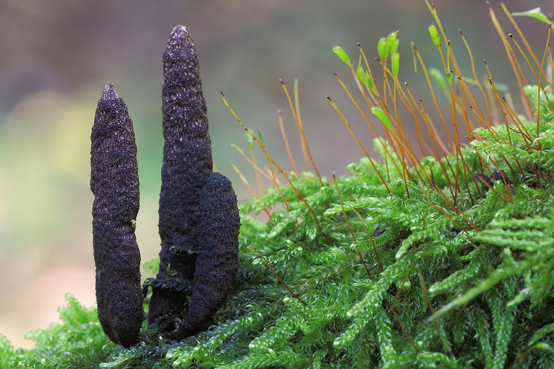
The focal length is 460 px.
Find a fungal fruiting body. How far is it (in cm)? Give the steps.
Position in the image: (179, 210)
Edges: (162, 331), (174, 28)
Size in the image = √((174 − 162)² + (331 − 28)²) = 303 px
True size ≈ 5.0 cm
Distance from the camera = focal length × true size / size in the image = 460 × 5.0 / 303 = 7.6 cm
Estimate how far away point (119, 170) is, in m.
0.074
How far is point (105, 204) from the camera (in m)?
0.074
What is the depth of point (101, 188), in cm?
7.5
